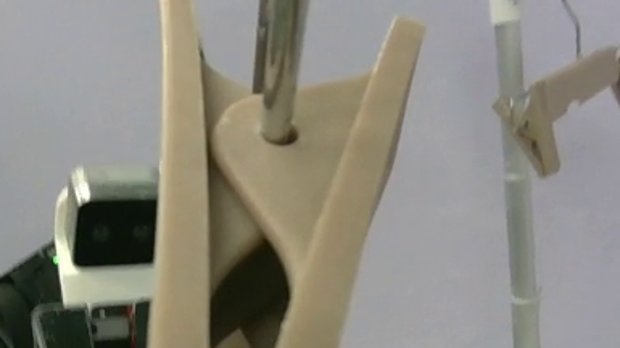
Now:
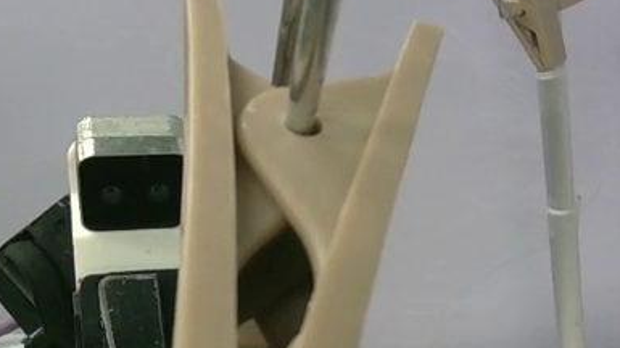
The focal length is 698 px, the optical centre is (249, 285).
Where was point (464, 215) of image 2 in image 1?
[433, 298]
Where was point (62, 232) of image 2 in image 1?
moved
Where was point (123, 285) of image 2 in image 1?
moved
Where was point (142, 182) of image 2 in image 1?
moved
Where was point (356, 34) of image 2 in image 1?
hidden
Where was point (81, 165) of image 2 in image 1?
moved
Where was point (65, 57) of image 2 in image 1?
[67, 130]
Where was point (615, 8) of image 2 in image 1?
[574, 119]
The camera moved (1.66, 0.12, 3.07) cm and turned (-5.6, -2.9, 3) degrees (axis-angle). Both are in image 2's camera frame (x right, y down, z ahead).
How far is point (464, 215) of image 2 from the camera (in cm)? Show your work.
Same point in image 1: (433, 298)
Lens distortion: small
With the camera's turn undone = (433, 298) rotated by (5.6, 2.9, -3) degrees = (471, 219)
Shift in x = 471 - 464 = 7 px, too small to triangulate
Estimated depth ≈ 74.7 cm
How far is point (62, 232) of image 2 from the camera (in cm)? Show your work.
Same point in image 1: it moved, so can't triangulate
Estimated depth ≈ 32.6 cm
